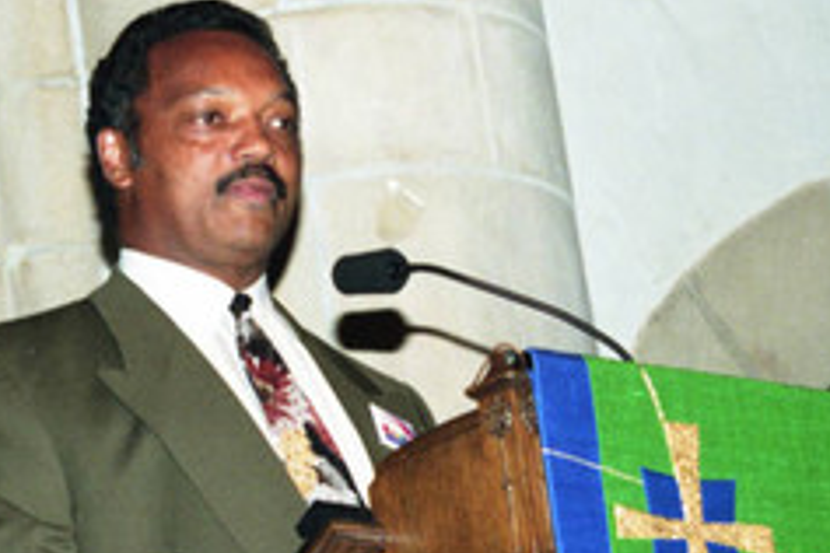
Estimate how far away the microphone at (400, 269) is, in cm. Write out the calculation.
Edge pixels: (330, 281), (627, 350)
Real size across the view ≈ 28.7 cm
Size in the image = √((627 - 330)² + (350 - 281)²) = 305 px
Focal length ≈ 2460 px
Depth = focal length · real size / size in the image = 2460 · 28.7 / 305 = 231.5 cm
